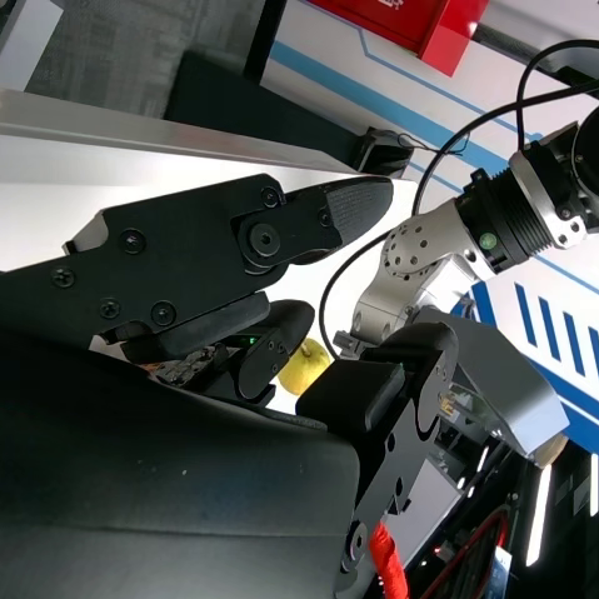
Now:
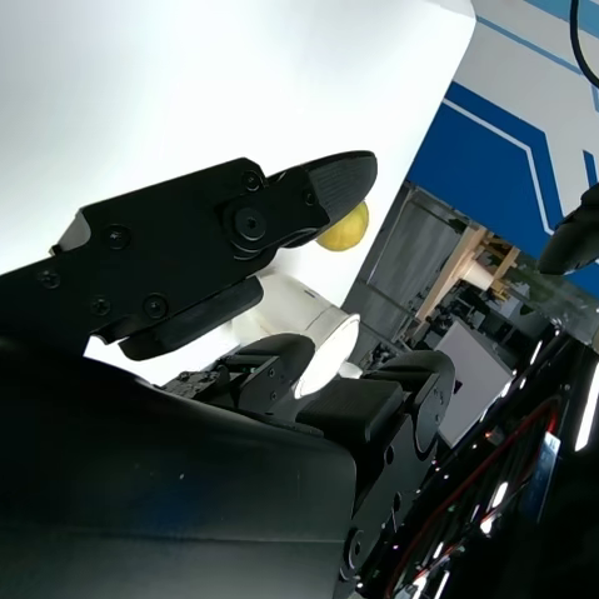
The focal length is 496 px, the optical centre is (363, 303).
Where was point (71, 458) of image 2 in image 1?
on the gripper
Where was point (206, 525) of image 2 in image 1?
on the gripper
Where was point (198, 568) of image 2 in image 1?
on the gripper
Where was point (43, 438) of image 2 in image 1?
on the gripper
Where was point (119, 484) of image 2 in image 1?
on the gripper
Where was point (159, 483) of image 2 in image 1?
on the gripper
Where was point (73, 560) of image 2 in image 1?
on the gripper
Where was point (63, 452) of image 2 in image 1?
on the gripper
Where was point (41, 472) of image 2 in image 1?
on the gripper
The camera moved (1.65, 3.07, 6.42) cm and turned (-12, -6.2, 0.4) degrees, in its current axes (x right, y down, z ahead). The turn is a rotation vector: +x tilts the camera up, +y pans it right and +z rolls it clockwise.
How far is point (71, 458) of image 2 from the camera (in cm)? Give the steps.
In image 1: it moves with the camera, so can't triangulate
Estimated depth ≈ 5.7 cm
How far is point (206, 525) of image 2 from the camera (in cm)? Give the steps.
In image 1: it moves with the camera, so can't triangulate
Estimated depth ≈ 6.9 cm
